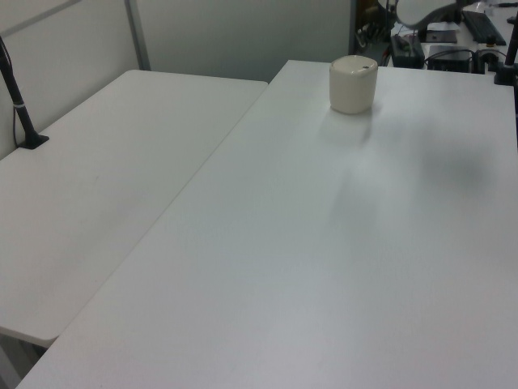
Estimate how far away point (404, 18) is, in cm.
109.8
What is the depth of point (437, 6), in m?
1.045
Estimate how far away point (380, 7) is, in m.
1.254
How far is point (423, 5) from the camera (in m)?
1.057
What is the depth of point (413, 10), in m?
1.073
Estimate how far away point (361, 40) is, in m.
1.322
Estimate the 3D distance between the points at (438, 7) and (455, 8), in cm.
3.5
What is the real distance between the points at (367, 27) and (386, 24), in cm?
5.3
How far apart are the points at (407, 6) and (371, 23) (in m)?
0.212
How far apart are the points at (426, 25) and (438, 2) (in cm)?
6.0
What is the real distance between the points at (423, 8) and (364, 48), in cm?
32.5
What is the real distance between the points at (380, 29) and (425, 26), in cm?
24.6
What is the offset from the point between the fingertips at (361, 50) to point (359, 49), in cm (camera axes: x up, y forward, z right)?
0.0, -1.6, -0.8
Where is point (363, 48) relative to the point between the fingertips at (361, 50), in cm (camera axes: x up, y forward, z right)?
0.0, -2.4, 0.2
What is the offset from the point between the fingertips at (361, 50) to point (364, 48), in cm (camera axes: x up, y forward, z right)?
-0.1, -2.6, 0.4
